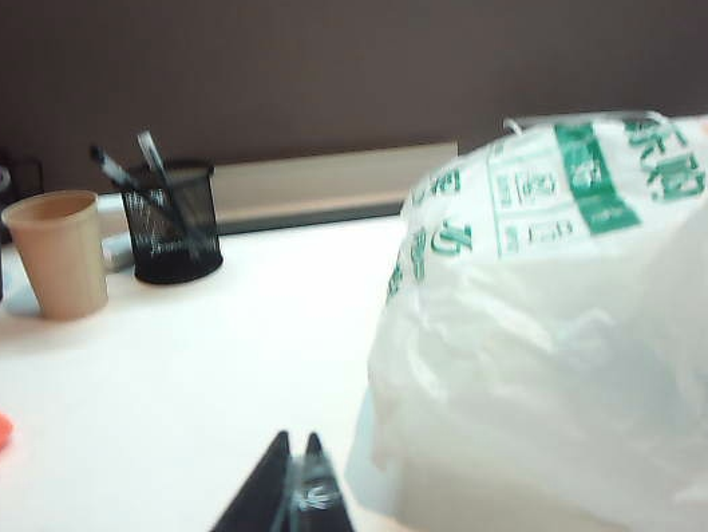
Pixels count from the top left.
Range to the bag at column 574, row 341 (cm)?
26.6
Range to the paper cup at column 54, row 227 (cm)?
47.0
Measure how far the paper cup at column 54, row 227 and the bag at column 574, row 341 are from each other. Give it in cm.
38.9
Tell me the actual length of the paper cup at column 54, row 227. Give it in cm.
10.9
